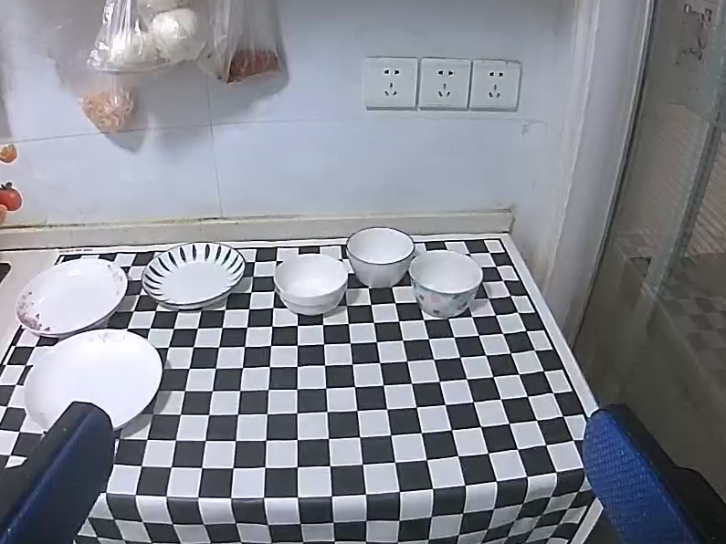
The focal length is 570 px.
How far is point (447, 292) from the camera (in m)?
0.780
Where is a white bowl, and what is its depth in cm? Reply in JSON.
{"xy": [380, 254], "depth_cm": 88.1}
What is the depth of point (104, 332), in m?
0.765
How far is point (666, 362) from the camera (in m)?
0.684
